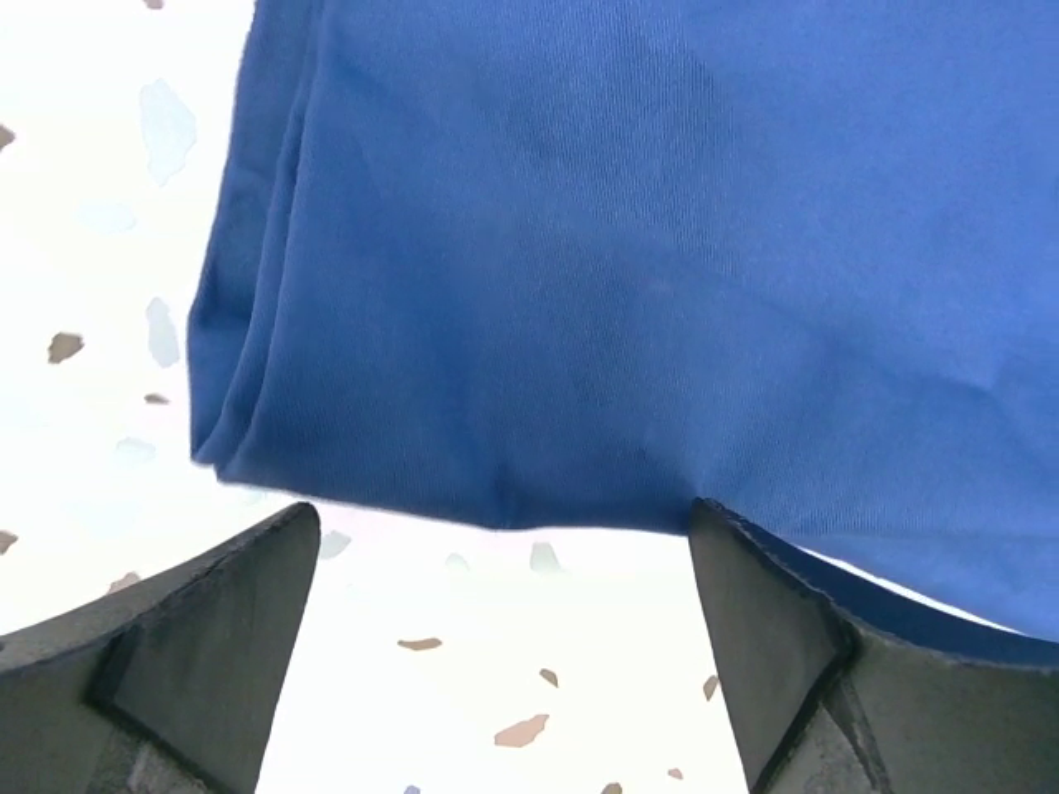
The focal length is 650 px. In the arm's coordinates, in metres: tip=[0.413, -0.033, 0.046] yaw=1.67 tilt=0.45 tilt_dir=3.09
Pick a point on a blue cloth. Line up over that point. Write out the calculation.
Blue cloth: pixel (556, 263)
Where the gripper would land: (504, 504)
Gap right in the picture ≈ 0.012 m
Gap up in the picture ≈ 0.053 m
Picture right, in the arm's axes = (cos(yaw), sin(yaw)) = (cos(1.67), sin(1.67)) = (-0.099, 0.995)
Picture up, in the arm's axes = (-sin(yaw), cos(yaw)) = (-0.995, -0.099)
Move = gap right * picture right + gap up * picture up = 0.012 * (-0.099, 0.995) + 0.053 * (-0.995, -0.099) = (-0.054, 0.007) m
Goal = tip + move = (0.413, -0.033) + (-0.054, 0.007) = (0.359, -0.026) m
Length of the move = sqrt((-0.054)^2 + 0.007^2) = 0.054 m
Lined up already (within 0.02 m)? 0.054 >= 0.02, so no
